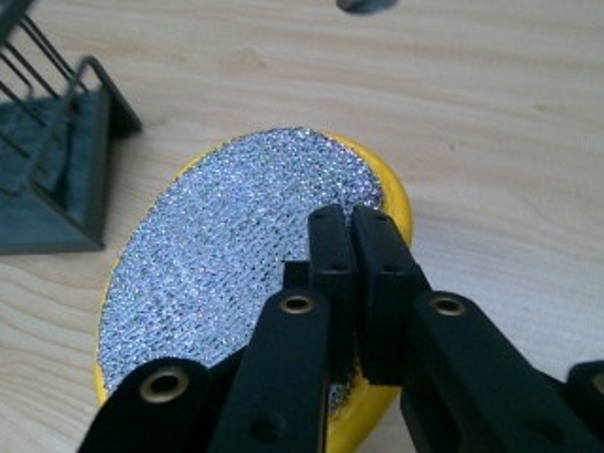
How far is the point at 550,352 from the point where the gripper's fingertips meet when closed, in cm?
10.8

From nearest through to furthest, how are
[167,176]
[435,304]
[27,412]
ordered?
1. [435,304]
2. [27,412]
3. [167,176]

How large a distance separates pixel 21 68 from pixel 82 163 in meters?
0.195

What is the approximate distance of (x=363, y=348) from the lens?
8.1 centimetres

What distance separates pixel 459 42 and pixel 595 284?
16.9cm

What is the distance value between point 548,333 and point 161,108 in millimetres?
264

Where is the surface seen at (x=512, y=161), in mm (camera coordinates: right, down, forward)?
(107, -33, 206)

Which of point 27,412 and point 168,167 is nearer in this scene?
point 27,412

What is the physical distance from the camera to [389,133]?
0.760 ft

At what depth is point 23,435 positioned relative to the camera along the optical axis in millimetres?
190

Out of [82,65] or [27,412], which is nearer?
[27,412]

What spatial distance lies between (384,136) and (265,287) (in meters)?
0.142

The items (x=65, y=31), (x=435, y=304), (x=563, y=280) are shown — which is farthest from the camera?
(x=65, y=31)

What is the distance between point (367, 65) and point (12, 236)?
236 millimetres

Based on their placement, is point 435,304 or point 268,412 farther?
point 435,304

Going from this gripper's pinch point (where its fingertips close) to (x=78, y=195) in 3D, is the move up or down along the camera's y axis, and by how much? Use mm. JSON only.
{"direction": "up", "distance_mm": 23}

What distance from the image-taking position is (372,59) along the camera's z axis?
0.266m

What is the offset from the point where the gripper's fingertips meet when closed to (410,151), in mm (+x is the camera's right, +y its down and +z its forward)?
(47, -47, 110)

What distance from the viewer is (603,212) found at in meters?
0.183

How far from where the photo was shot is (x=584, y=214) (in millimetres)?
184

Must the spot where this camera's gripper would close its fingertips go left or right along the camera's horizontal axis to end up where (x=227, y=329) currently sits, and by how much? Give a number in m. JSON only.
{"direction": "left", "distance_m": 0.033}

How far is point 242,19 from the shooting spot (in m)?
0.321

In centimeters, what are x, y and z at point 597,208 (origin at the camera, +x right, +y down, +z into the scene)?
(13.6, -0.8, 18.4)

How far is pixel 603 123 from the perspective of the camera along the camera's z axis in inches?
8.10

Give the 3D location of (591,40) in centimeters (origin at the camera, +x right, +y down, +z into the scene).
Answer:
(17.1, -11.0, 23.5)

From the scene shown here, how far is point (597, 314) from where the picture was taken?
0.534 ft

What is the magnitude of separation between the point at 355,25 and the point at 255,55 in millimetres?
74
